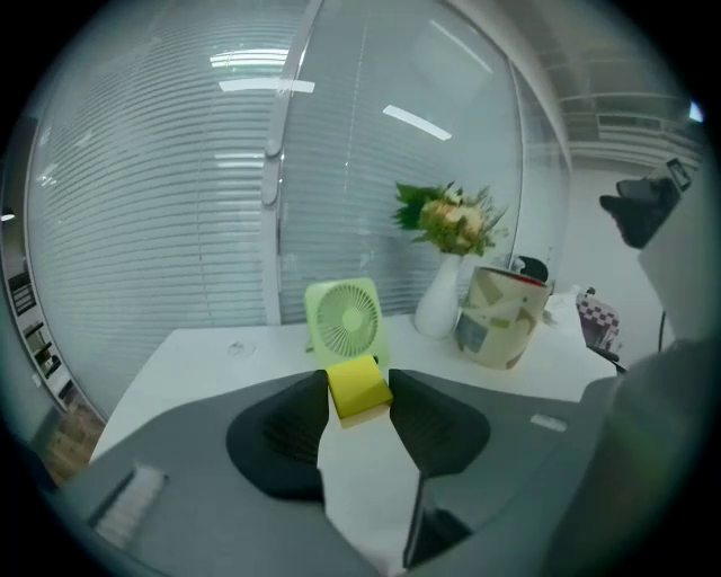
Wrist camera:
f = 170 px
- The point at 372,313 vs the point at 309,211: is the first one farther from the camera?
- no
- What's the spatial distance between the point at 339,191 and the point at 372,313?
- 286 millimetres
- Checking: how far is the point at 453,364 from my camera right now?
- 309 millimetres
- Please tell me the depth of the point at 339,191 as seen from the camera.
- 360 millimetres
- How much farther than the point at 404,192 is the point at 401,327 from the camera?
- 123 millimetres
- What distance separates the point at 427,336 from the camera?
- 398 millimetres
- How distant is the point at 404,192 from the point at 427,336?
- 335 millimetres
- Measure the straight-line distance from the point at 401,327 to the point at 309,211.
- 362 millimetres
